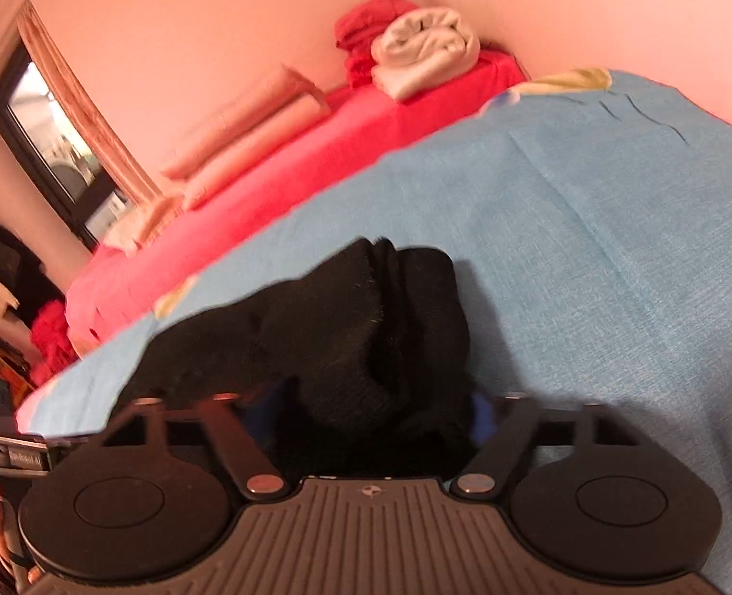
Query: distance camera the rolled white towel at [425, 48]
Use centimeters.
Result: 63.2 cm
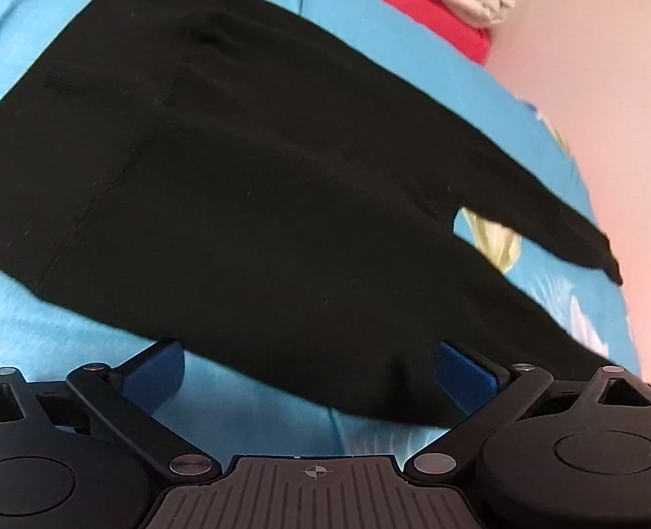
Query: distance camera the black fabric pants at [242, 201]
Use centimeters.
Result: 17.9 cm
